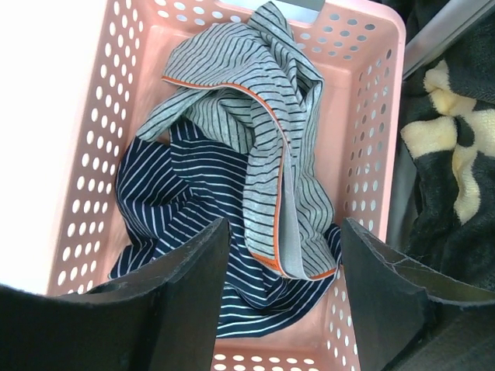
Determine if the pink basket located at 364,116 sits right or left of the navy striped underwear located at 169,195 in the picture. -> right
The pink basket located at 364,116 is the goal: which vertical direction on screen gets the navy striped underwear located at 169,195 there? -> up
